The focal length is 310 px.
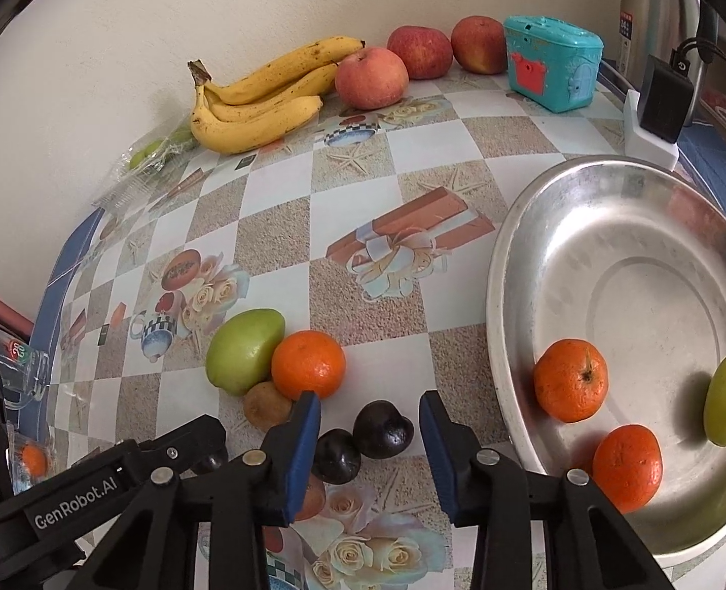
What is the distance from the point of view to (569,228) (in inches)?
6.08

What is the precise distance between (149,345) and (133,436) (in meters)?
0.079

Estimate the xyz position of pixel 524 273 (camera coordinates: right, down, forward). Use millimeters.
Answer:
(81, -12, 141)

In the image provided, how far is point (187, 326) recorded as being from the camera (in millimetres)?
211

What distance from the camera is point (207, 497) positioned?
59 mm

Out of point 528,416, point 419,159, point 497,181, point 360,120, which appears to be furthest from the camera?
point 360,120

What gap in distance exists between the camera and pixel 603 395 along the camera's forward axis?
9.7cm

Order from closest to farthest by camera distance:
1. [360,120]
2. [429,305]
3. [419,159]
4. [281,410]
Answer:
[281,410] → [429,305] → [419,159] → [360,120]

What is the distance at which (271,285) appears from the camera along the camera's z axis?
0.202 m

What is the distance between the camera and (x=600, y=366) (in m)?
0.100

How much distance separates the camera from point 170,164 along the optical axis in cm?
38.7

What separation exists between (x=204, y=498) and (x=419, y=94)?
35.3 cm

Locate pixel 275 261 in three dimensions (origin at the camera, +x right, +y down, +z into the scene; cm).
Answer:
(-6.1, -2.4, 21.2)

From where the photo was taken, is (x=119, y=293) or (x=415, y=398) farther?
(x=119, y=293)

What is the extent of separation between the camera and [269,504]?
0.059 m

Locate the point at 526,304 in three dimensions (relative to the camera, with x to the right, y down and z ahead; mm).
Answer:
(82, 4, 140)

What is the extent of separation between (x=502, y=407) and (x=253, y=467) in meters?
0.088

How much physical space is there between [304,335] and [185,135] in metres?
0.375

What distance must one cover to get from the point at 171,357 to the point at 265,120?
24.2 centimetres

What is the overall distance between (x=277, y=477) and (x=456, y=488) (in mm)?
45

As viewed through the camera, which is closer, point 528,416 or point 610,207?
point 528,416

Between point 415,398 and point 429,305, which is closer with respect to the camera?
point 415,398

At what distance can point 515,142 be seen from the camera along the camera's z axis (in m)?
0.204
